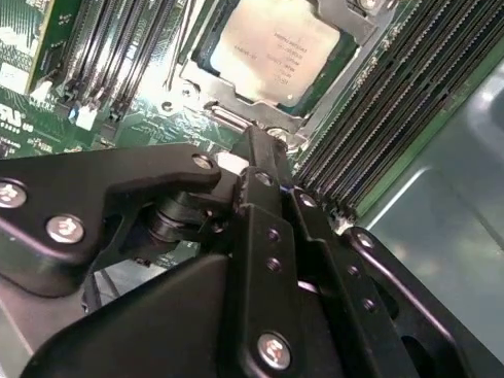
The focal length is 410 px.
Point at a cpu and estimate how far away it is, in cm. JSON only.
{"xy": [280, 54], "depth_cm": 17.0}
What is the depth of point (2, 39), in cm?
17.6
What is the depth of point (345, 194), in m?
0.213
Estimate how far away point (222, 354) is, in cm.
6.4
